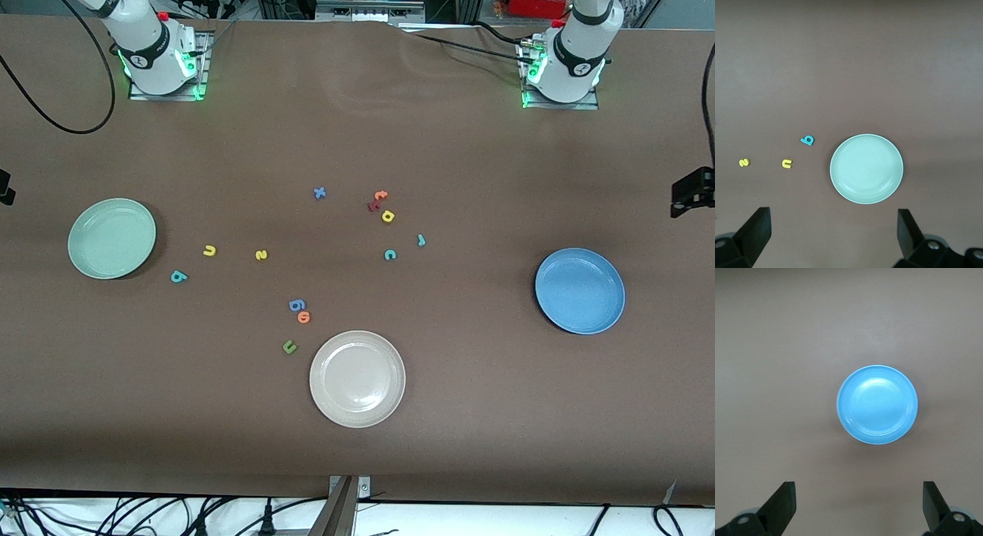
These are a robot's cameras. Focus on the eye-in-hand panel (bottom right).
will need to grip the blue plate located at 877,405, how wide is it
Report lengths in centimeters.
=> about 19.9cm
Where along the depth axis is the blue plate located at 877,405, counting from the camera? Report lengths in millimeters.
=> about 550mm
